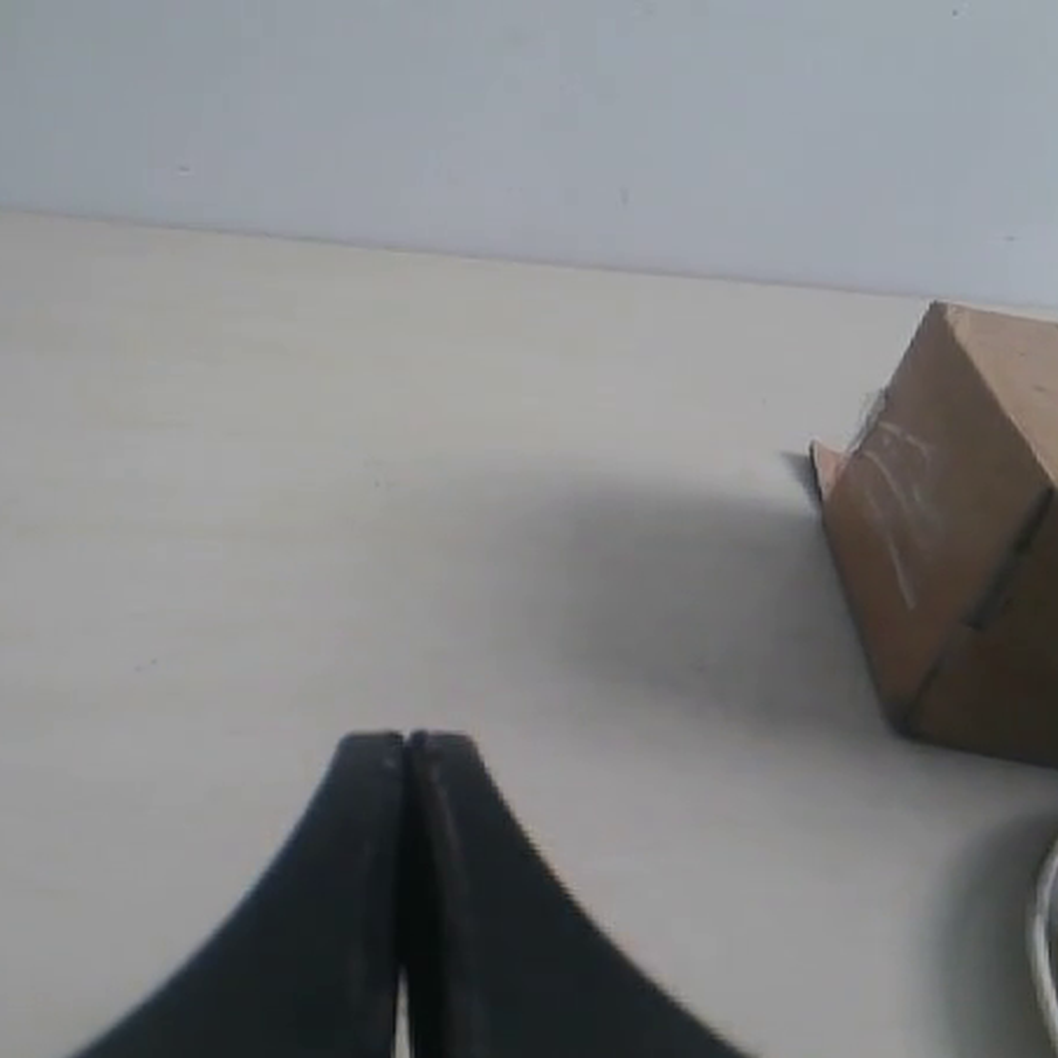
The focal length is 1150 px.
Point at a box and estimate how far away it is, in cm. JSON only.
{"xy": [1007, 551], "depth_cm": 34.9}
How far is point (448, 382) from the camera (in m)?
0.558
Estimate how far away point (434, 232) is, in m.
0.686
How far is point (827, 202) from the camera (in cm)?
69.3
